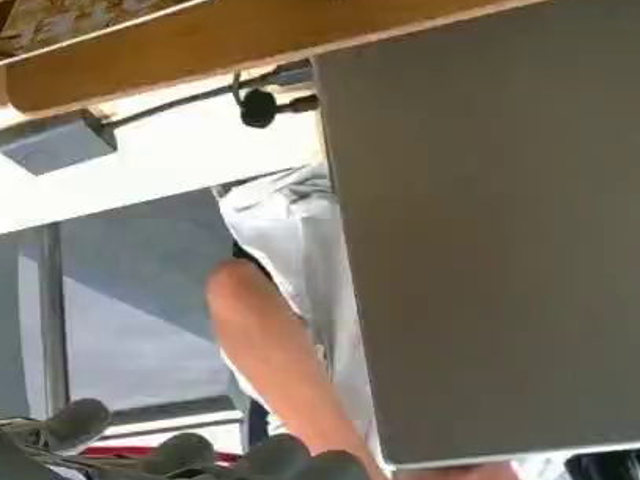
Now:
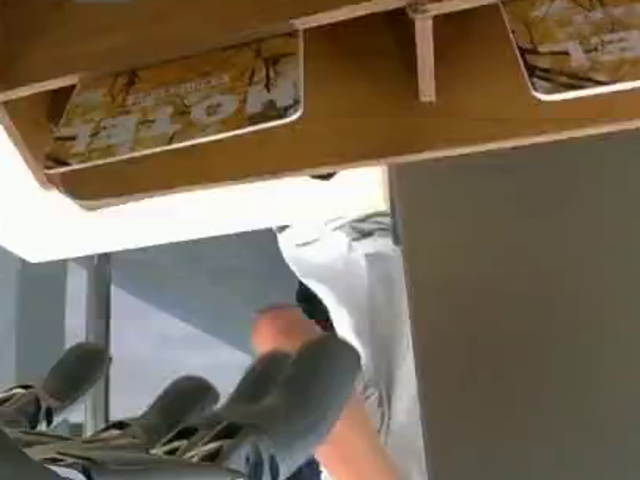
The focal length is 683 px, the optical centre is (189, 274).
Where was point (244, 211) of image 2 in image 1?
[188, 170]
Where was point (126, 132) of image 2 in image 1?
[66, 25]
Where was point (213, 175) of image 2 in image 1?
[149, 77]
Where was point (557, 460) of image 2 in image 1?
[480, 344]
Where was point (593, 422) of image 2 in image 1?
[510, 308]
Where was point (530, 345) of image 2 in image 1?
[453, 247]
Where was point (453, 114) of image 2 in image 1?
[359, 6]
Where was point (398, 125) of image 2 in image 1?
[312, 19]
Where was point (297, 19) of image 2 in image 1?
out of view
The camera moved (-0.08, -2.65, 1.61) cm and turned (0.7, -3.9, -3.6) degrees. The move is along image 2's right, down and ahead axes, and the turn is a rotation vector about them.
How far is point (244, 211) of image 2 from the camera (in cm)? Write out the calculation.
In image 1: (188, 170)
Lens distortion: small
With the camera's turn undone = (188, 170) rotated by (-0.7, 3.9, 3.6) degrees = (241, 180)
Shift in y = 180 - 211 = -31 px
Pixels from centre = 180 - 274 = -94 px
Depth = (focal length * move down - pixels from centre * move ahead) / shift = (683 * (-2.65) - (-94) * 1.61) / (-31) = (-1809.95 - (-151.34)) / (-31) = -1658.61 / (-31) = 53.5 cm
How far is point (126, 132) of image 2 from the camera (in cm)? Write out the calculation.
In image 1: (66, 25)
Lens distortion: small
With the camera's turn undone = (66, 25) rotated by (-0.7, 3.9, 3.6) degrees = (129, 31)
Shift in y = 31 - 132 = -101 px
Pixels from centre = 31 - 274 = -243 px
Depth = (focal length * move down - pixels from centre * move ahead) / shift = (683 * (-2.65) - (-243) * 1.61) / (-101) = (-1809.95 - (-391.23)) / (-101) = -1418.72 / (-101) = 14.0 cm
